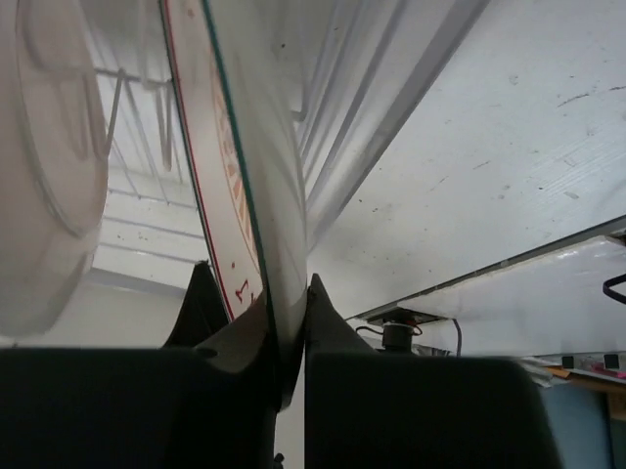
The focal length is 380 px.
[INFO] the spot at (x=362, y=322) depth value: 93 cm.
[INFO] the spot at (x=141, y=231) vs the spot at (x=288, y=46) farther: The spot at (x=141, y=231).
[INFO] range to the spot at (x=586, y=371): 92 cm.
[INFO] the spot at (x=162, y=213) distance to camera: 51 cm.
[INFO] viewer distance to the spot at (x=433, y=49): 21 cm.
[INFO] depth reading for the spot at (x=149, y=303): 100 cm.
[INFO] the spot at (x=288, y=46) → the spot at (x=149, y=303) length: 93 cm.
